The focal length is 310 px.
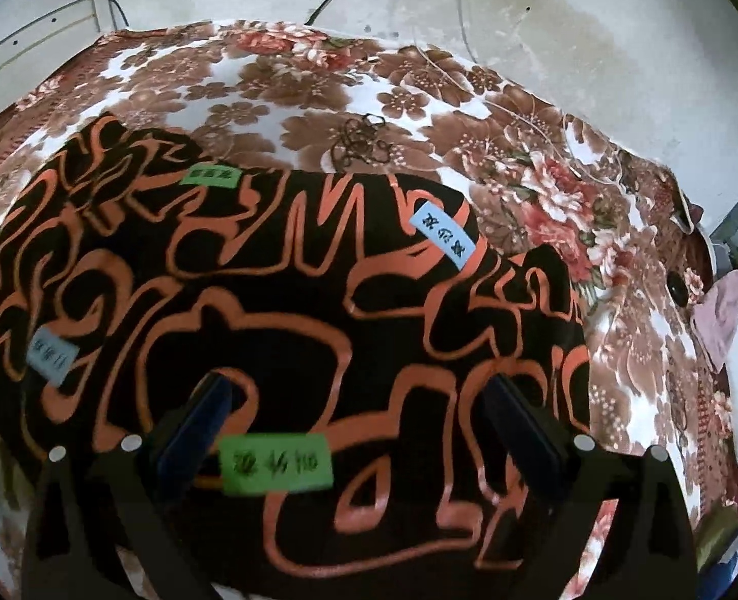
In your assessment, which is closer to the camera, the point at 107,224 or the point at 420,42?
the point at 107,224

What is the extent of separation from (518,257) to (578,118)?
52.0 cm

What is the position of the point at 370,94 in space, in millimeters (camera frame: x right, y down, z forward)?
(4, -351, 455)

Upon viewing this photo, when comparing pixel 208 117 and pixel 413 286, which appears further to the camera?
pixel 208 117

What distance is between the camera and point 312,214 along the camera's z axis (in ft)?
0.65

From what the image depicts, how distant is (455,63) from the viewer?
19.93 inches

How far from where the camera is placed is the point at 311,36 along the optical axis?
494mm

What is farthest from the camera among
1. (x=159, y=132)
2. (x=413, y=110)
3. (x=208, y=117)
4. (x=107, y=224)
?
(x=413, y=110)

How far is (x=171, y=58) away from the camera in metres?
0.41

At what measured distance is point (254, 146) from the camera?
326 millimetres

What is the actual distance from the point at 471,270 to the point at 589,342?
20.5cm

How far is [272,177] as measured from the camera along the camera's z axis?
0.22 metres

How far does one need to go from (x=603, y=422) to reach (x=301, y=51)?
76.7 centimetres

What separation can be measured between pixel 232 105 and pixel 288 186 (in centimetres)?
29.6

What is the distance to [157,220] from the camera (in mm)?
178

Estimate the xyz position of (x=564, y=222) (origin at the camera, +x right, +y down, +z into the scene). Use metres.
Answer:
(0.308, -0.118, 0.412)

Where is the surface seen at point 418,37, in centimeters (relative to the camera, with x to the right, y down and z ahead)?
(11.4, -57.7, 50.4)

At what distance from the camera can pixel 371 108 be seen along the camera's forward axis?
0.45 m

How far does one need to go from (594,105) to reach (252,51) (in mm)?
775

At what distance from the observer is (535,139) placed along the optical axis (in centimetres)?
48.9

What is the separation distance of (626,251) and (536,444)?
55.8 cm

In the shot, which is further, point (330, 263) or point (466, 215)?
point (466, 215)

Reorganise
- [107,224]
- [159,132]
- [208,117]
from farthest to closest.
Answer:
[208,117] > [159,132] > [107,224]
